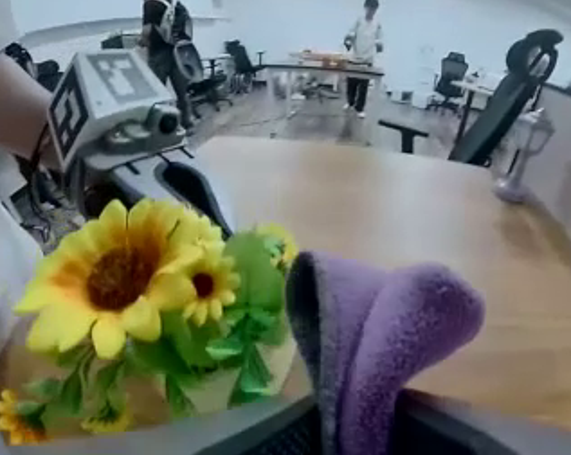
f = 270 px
Give the depth of the point at [294, 132] relative to the camera. A rough figure will do. -> 3.0m
Distance from camera to the point at [299, 85]: does it exceed 2m? -> Yes
Please compute the straight-line distance between the point at [258, 26] and the cloth at pixel [375, 331]. A rough figure will do. If it isn't there, say 'None'. -> 5.6m
